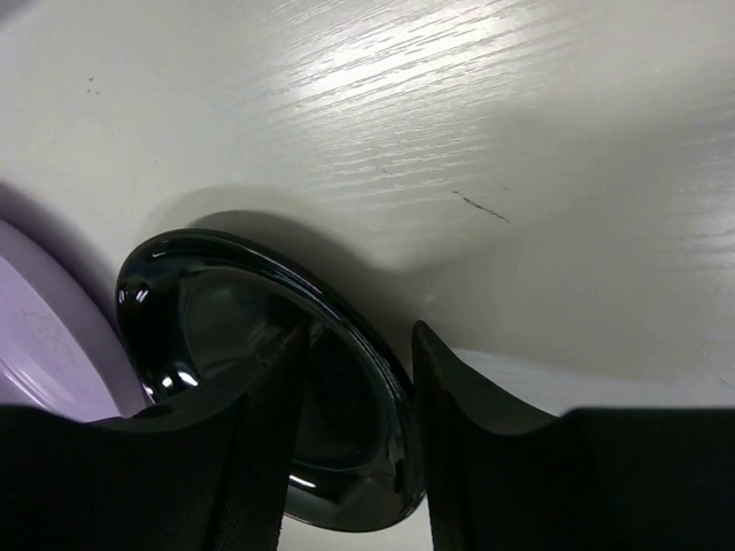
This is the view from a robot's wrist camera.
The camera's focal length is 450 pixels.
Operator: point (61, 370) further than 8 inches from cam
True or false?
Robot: True
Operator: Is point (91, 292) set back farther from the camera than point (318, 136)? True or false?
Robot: True
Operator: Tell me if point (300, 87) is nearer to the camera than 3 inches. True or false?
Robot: False
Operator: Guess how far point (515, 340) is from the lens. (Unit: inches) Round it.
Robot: 5
